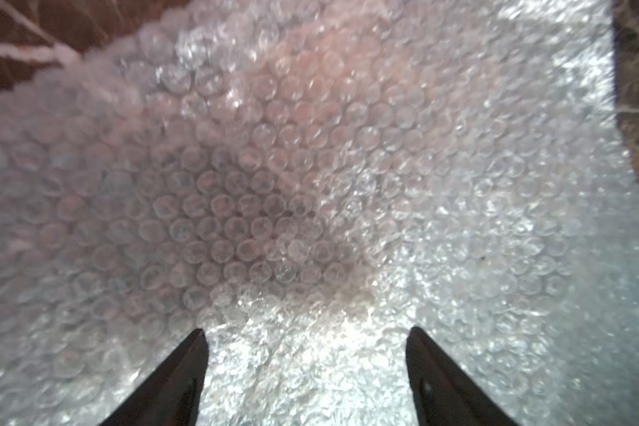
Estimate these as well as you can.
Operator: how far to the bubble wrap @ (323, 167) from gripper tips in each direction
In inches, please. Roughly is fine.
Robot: right 0, then up 2, then forward 2
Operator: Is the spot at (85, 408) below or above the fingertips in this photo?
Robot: below
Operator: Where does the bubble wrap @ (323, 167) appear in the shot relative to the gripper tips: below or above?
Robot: above
